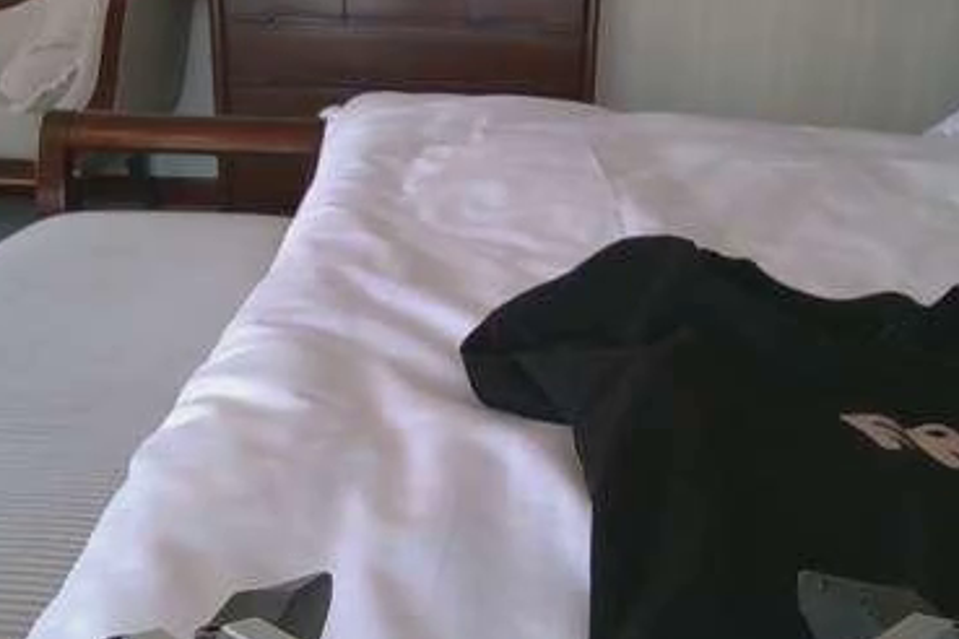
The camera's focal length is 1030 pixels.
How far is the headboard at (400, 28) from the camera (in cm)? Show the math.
Actual size ≈ 113.5 cm
Edge pixels: (211, 28), (596, 28)
Size in the image = 596 − 211 = 385 px
Depth = focal length × actual size ÷ size in the image = 1030 × 113.5 ÷ 385 = 303.6 cm
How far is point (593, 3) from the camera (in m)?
3.03
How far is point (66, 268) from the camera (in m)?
1.31
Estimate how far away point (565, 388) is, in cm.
50.8
